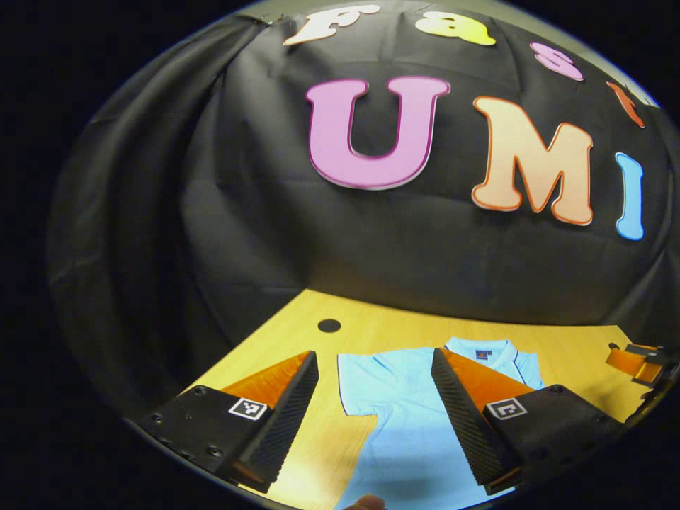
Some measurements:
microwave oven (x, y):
No microwave oven in view.
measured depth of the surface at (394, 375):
32.9 centimetres.
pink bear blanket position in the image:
Not found.
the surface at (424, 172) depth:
37.4 centimetres.
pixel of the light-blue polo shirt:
(399, 425)
